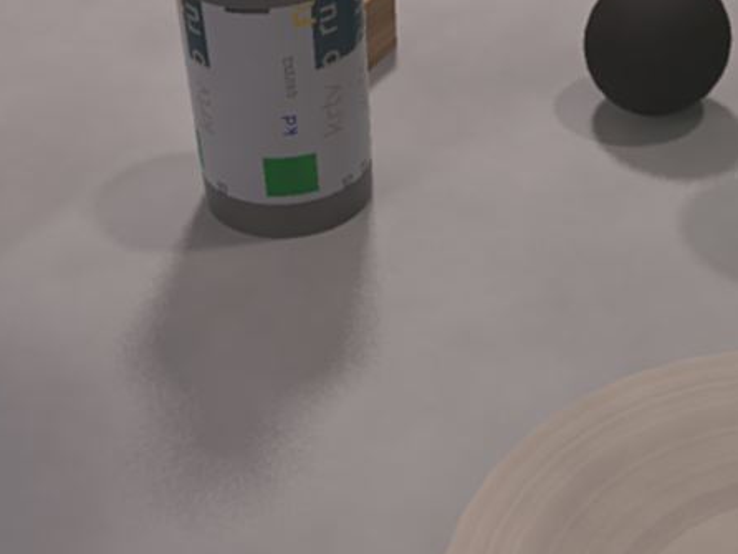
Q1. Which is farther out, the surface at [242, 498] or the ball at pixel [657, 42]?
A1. The farther one is the ball at pixel [657, 42].

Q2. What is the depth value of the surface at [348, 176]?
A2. I'd say 19.0 in.

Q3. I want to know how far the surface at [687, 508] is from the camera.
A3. Approximately 14.6 in.

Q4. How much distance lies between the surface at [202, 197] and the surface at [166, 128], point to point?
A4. Estimated: 2.1 in.

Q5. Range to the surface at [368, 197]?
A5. Looks like 19.7 in.

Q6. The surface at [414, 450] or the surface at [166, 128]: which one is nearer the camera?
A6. The surface at [414, 450] is closer to the camera.

